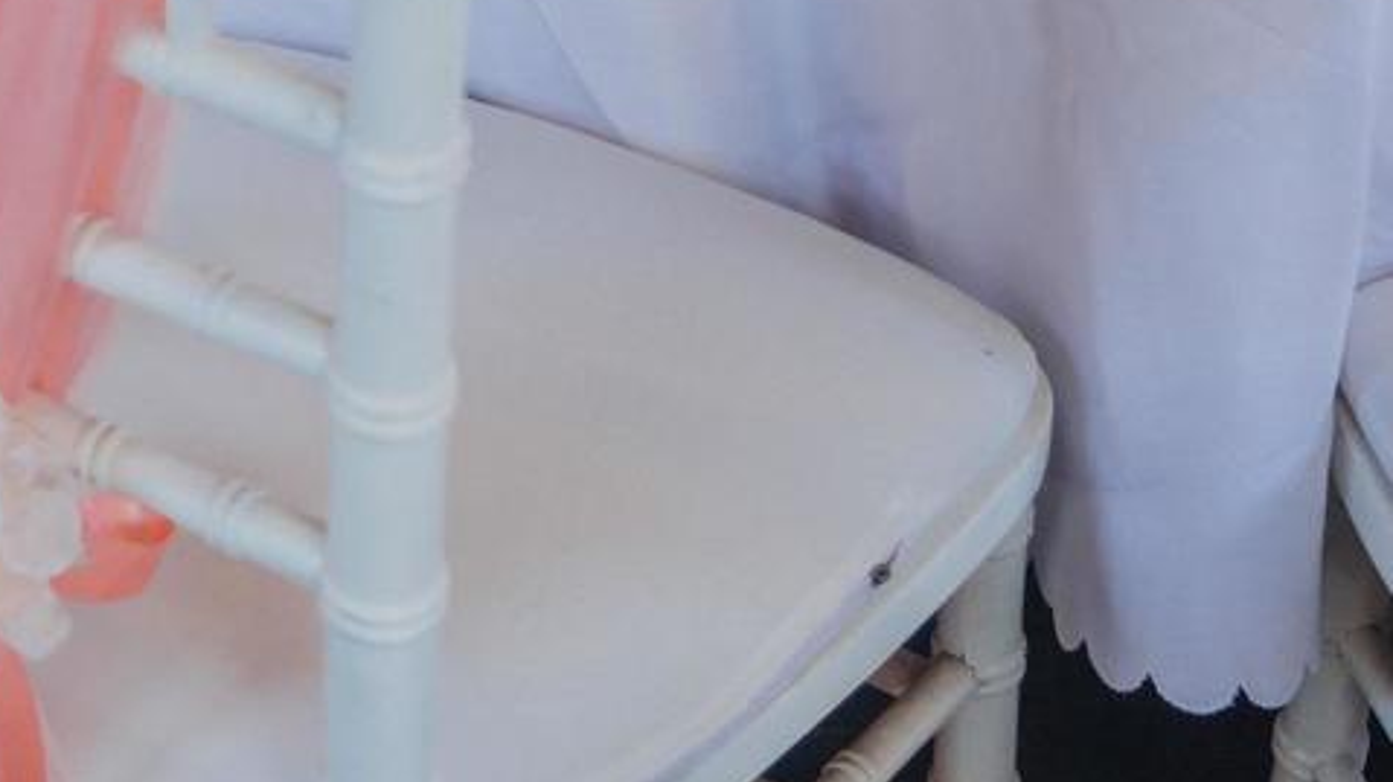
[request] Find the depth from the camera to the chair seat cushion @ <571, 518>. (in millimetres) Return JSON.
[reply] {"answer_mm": 1822}
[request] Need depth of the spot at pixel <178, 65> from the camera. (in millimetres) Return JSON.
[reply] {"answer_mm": 1590}
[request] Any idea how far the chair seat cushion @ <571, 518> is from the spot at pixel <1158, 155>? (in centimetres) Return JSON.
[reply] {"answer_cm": 28.0}
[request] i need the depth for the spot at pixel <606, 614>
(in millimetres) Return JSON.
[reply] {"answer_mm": 1789}
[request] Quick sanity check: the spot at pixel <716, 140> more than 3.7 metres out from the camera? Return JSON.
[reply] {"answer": false}
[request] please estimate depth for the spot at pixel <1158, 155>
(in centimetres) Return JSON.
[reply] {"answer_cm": 192.2}
